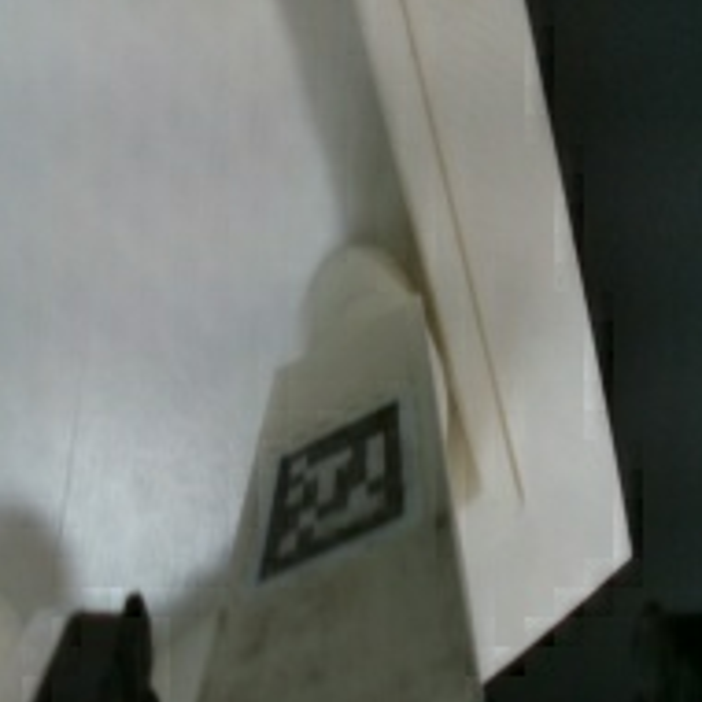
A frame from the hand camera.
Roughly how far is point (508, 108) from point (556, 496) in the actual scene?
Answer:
5.0 centimetres
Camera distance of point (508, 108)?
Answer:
11.3 centimetres
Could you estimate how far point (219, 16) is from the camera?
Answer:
13.2 centimetres
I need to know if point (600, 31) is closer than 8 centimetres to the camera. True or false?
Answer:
false
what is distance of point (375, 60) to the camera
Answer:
11.0 centimetres
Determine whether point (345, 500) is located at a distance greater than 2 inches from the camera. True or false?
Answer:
true
